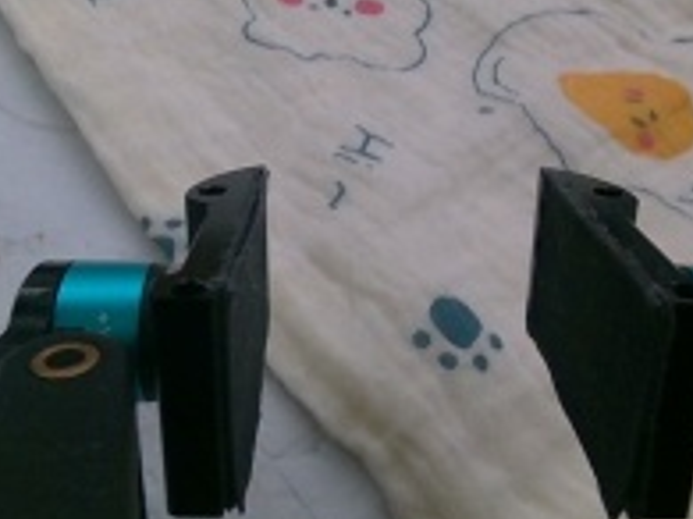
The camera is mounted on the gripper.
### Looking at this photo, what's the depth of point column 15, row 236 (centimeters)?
Estimated at 15.5 centimeters.

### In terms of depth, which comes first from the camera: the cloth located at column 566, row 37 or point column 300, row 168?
Point column 300, row 168 is in front.

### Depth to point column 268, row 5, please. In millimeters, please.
The depth is 215 millimeters.

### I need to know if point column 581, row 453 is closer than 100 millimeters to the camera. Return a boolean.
false

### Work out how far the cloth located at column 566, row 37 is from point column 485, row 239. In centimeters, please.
That's roughly 8.8 centimeters.

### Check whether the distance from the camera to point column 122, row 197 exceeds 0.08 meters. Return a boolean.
true

